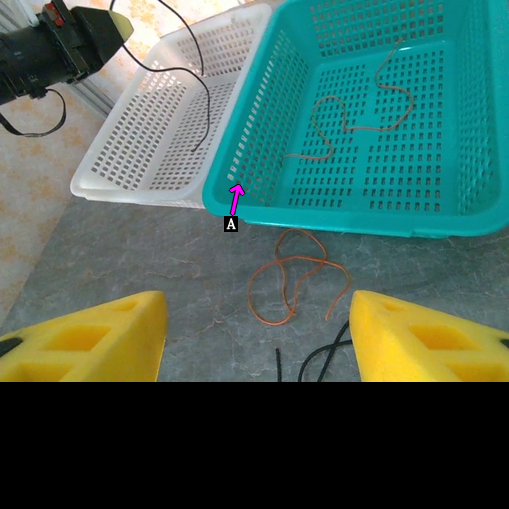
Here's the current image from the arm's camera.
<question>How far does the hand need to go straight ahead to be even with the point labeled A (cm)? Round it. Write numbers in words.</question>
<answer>twenty-five centimetres</answer>
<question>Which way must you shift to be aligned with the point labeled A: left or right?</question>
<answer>left</answer>
